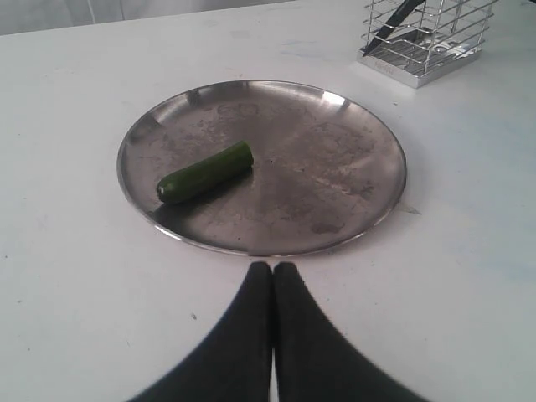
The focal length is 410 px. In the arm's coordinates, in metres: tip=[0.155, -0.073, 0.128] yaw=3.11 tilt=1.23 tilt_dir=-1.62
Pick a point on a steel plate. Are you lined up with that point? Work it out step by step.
Steel plate: pixel (327, 179)
Where the gripper would land if lowered vertically: below the image
Error right in the image ~ 0.059 m
Error up in the image ~ 0.213 m
Image right, in the arm's axes = (cos(yaw), sin(yaw)) = (cos(3.11), sin(3.11)) = (-1.000, 0.032)
Image up, in the arm's axes = (-sin(yaw), cos(yaw)) = (-0.032, -1.000)
Move = error right * image right + error up * image up = 0.059 * (-1.000, 0.032) + 0.213 * (-0.032, -1.000) = (-0.066, -0.211) m
New position = tip + move = (0.155, -0.073) + (-0.066, -0.211) = (0.089, -0.284) m
Length of the move = sqrt((-0.066)**2 + (-0.211)**2) = 0.221 m
Lined up (within 0.02 m)? 0.221 >= 0.02, so no
